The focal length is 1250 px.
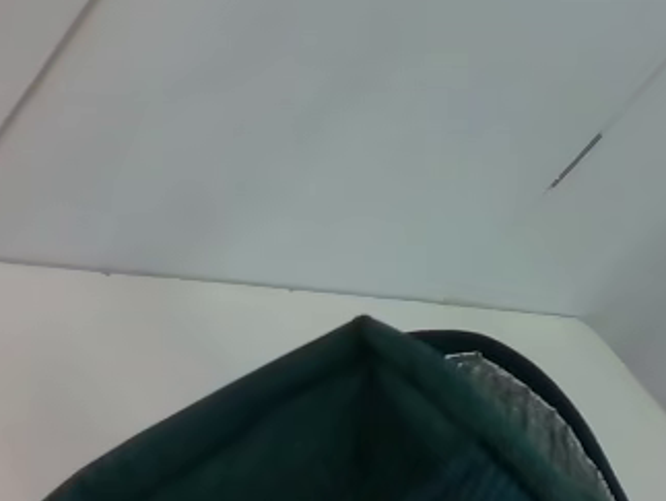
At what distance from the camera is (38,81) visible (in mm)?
444

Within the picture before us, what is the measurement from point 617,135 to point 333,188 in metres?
0.211

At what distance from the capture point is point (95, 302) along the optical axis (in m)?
0.541

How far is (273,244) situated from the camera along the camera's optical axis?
615 millimetres

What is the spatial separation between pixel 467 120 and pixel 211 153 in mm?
150

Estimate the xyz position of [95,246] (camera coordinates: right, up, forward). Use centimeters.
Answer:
(-10.0, 0.2, 53.9)

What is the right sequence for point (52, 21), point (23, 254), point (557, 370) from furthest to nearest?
point (557, 370), point (23, 254), point (52, 21)

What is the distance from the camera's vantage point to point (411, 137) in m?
0.602

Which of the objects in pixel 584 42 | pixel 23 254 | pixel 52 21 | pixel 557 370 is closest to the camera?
pixel 52 21

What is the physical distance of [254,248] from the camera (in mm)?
607

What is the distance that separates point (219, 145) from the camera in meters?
0.528

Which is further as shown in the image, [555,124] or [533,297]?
[533,297]

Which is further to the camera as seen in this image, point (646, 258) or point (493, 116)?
point (646, 258)

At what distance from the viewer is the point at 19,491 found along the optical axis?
16.78 inches

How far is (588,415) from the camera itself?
2.674ft

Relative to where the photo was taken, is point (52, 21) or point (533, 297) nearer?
point (52, 21)

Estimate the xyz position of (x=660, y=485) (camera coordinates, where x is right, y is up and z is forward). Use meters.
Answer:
(0.215, -0.155, 0.813)

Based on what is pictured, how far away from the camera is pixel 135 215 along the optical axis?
21.09 inches

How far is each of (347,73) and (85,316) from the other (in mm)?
149

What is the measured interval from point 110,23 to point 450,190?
0.270m

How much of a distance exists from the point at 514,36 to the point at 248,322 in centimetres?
18.7

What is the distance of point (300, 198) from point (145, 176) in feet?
0.320

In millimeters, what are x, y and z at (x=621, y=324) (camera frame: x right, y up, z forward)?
(235, -60, 1009)
